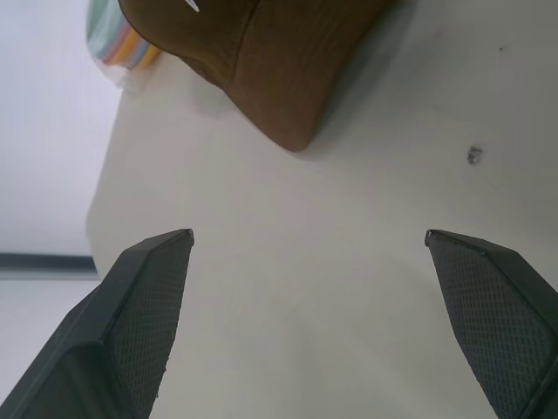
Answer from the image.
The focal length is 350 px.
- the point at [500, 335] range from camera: 0.07 m
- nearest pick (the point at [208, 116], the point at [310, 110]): The point at [310, 110]
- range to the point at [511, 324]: 0.07 m
